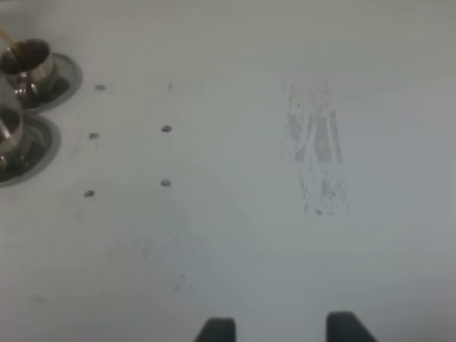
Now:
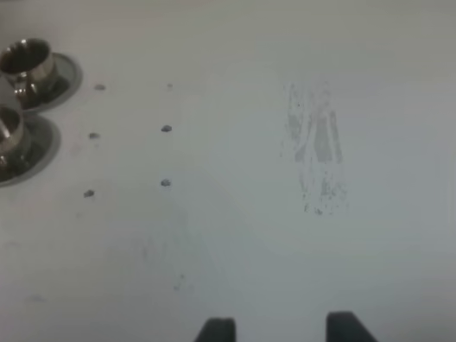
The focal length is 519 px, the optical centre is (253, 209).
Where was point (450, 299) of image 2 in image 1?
[450, 299]
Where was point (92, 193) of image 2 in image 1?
[92, 193]
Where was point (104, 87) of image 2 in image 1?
[104, 87]
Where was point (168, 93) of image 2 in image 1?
[168, 93]
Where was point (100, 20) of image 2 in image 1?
[100, 20]
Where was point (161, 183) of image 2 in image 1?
[161, 183]
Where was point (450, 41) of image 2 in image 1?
[450, 41]
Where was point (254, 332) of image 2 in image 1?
[253, 332]
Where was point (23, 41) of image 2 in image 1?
[23, 42]
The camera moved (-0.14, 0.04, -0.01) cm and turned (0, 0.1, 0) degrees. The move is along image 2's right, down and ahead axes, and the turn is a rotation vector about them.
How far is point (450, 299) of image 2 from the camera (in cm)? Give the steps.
Same point in image 1: (450, 299)
Lens distortion: small
Corrected for the turn = (450, 299) rotated by (0, -0.1, 0) degrees = (449, 299)
Disparity in x = 449 − 450 = -1 px, too small to triangulate
Depth ≈ 39.0 cm
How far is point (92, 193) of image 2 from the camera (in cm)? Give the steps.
Same point in image 1: (92, 193)
Lens distortion: small
Corrected for the turn = (92, 193) rotated by (0, -0.1, 0) degrees = (91, 193)
Disparity in x = 91 − 92 = -1 px, too small to triangulate
Depth ≈ 48.8 cm
